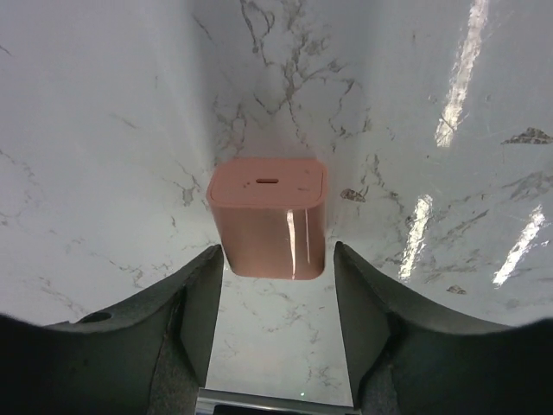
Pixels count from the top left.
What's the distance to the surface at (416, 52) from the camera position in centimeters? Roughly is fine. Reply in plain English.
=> That's 10 cm.
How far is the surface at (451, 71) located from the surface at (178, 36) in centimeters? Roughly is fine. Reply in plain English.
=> Just about 8 cm.
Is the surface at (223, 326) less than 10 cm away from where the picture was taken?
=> No
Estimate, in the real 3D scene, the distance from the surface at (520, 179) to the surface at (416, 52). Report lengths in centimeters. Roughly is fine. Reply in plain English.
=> Best guess: 6 cm.
